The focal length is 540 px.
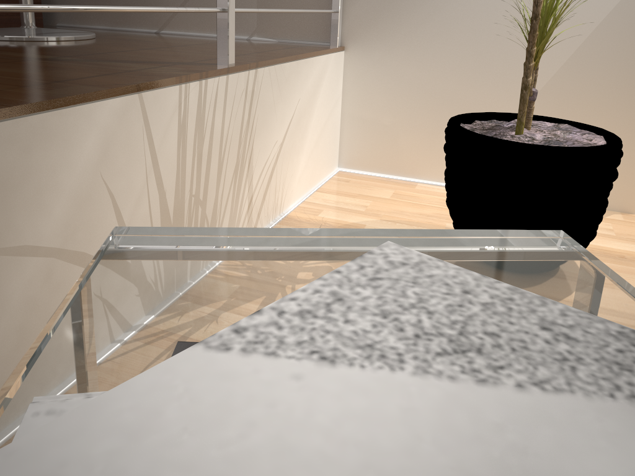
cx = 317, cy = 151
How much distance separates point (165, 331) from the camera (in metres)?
0.32

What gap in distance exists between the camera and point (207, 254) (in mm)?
417

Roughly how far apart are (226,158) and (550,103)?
107cm

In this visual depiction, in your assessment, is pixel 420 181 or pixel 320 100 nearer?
pixel 320 100

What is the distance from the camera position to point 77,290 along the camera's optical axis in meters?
0.36

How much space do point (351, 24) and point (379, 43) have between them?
118mm

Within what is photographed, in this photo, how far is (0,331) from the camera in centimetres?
69

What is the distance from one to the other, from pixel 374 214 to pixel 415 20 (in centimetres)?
66

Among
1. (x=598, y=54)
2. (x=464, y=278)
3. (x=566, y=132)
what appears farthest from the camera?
(x=598, y=54)

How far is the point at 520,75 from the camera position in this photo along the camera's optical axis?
171cm

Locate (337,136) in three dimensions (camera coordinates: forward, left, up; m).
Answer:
(1.94, -0.07, 0.05)

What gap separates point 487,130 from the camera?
129 cm

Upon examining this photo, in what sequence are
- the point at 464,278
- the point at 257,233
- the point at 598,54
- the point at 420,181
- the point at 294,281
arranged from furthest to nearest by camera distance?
the point at 420,181 → the point at 598,54 → the point at 257,233 → the point at 294,281 → the point at 464,278

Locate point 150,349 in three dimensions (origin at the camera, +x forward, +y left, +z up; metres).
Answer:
(0.30, 0.09, -0.11)

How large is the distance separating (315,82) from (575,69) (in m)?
0.79

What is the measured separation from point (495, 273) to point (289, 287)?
16 cm

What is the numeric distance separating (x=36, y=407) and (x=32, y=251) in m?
0.62

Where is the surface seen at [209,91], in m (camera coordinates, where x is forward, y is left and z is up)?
(1.10, 0.22, 0.12)

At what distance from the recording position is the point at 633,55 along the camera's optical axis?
1593 mm

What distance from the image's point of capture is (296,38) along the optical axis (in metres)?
1.95

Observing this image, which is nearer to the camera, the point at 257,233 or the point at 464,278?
the point at 464,278

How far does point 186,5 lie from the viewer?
2071 mm

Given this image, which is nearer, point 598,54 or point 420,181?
point 598,54
